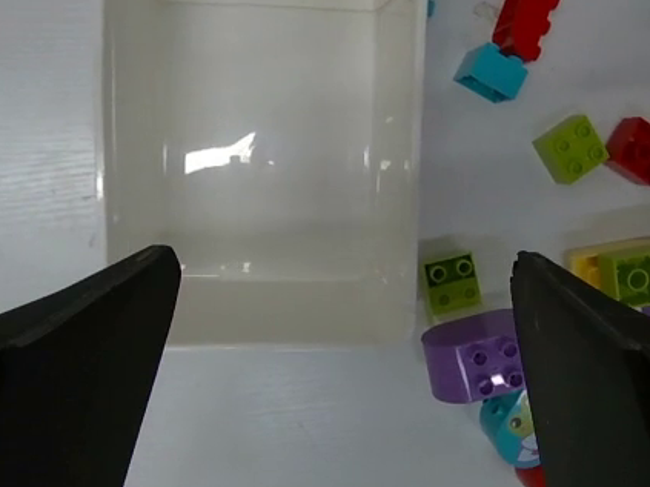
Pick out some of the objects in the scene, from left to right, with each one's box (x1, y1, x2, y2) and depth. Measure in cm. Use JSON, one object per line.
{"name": "purple toy block", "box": [421, 309, 524, 404], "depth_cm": 30.7}
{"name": "green toy block", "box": [423, 253, 481, 318], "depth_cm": 36.2}
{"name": "blue toy block", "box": [455, 43, 527, 103], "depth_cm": 34.4}
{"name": "blue toy block", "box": [479, 390, 539, 469], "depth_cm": 36.2}
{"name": "green toy block", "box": [533, 114, 609, 184], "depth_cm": 36.6}

